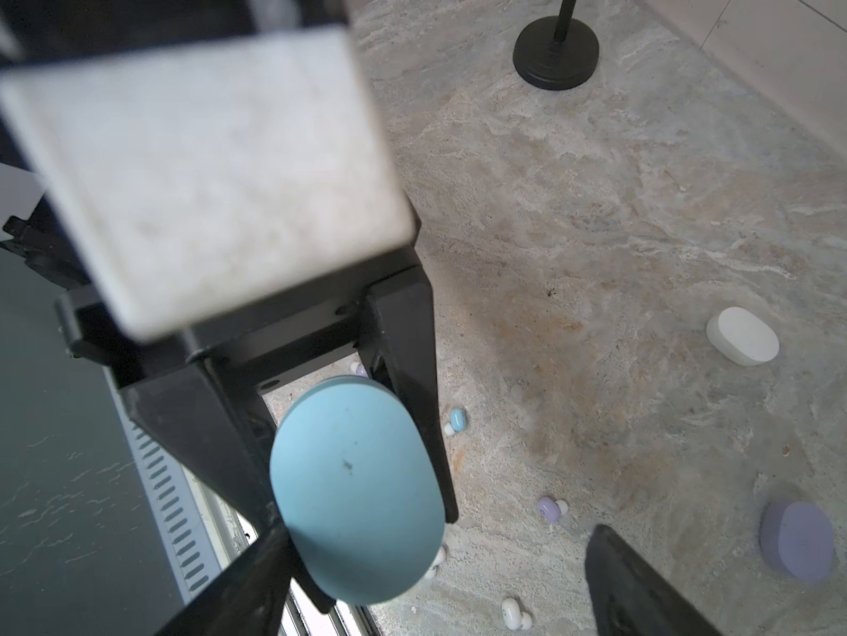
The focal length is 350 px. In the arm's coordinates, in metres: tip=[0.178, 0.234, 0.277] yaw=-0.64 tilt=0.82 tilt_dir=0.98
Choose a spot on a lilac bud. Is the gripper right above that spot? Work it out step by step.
Lilac bud: pixel (549, 508)
Spot straight below the gripper: (427, 546)
Error right in the picture ≈ 0.099 m
Error up in the picture ≈ -0.005 m (measured parallel to the ground, though from here the point appears above the landing spot)
Picture right, in the arm's axes = (cos(yaw), sin(yaw)) = (cos(-0.64), sin(-0.64)) = (0.802, -0.597)
Picture up, in the arm's axes = (-sin(yaw), cos(yaw)) = (0.597, 0.802)
Move = error right * picture right + error up * picture up = 0.099 * (0.802, -0.597) + (-0.005) * (0.597, 0.802) = (0.076, -0.063) m
Target = tip + move = (0.178, 0.234) + (0.076, -0.063) = (0.254, 0.171) m
Distance to move = sqrt(0.076^2 + (-0.063)^2) = 0.099 m
Lined up (within 0.02 m)? 0.099 >= 0.02, so no
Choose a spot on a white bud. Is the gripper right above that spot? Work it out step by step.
White bud: pixel (514, 611)
Spot straight below the gripper: (427, 546)
Error right in the picture ≈ 0.063 m
Error up in the picture ≈ -0.081 m
Picture right, in the arm's axes = (cos(yaw), sin(yaw)) = (cos(-0.64), sin(-0.64)) = (0.802, -0.597)
Picture up, in the arm's axes = (-sin(yaw), cos(yaw)) = (0.597, 0.802)
Move = error right * picture right + error up * picture up = 0.063 * (0.802, -0.597) + (-0.081) * (0.597, 0.802) = (0.002, -0.103) m
Target = tip + move = (0.178, 0.234) + (0.002, -0.103) = (0.180, 0.131) m
Distance to move = sqrt(0.002^2 + (-0.103)^2) = 0.103 m
Lined up (within 0.02 m)? 0.103 >= 0.02, so no
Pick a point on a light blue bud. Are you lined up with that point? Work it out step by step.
Light blue bud: pixel (456, 422)
Spot straight below the gripper: (427, 546)
Error right in the picture ≈ 0.016 m
Error up in the picture ≈ 0.069 m
Picture right, in the arm's axes = (cos(yaw), sin(yaw)) = (cos(-0.64), sin(-0.64)) = (0.802, -0.597)
Picture up, in the arm's axes = (-sin(yaw), cos(yaw)) = (0.597, 0.802)
Move = error right * picture right + error up * picture up = 0.016 * (0.802, -0.597) + 0.069 * (0.597, 0.802) = (0.054, 0.046) m
Target = tip + move = (0.178, 0.234) + (0.054, 0.046) = (0.232, 0.280) m
Distance to move = sqrt(0.054^2 + 0.046^2) = 0.071 m
Lined up (within 0.02 m)? 0.071 >= 0.02, so no
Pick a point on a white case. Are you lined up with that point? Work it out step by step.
White case: pixel (741, 335)
Spot straight below the gripper: (427, 546)
Error right in the picture ≈ 0.300 m
Error up in the picture ≈ 0.143 m
Picture right, in the arm's axes = (cos(yaw), sin(yaw)) = (cos(-0.64), sin(-0.64)) = (0.802, -0.597)
Picture up, in the arm's axes = (-sin(yaw), cos(yaw)) = (0.597, 0.802)
Move = error right * picture right + error up * picture up = 0.300 * (0.802, -0.597) + 0.143 * (0.597, 0.802) = (0.326, -0.064) m
Target = tip + move = (0.178, 0.234) + (0.326, -0.064) = (0.504, 0.170) m
Distance to move = sqrt(0.326^2 + (-0.064)^2) = 0.332 m
Lined up (within 0.02 m)? 0.332 >= 0.02, so no
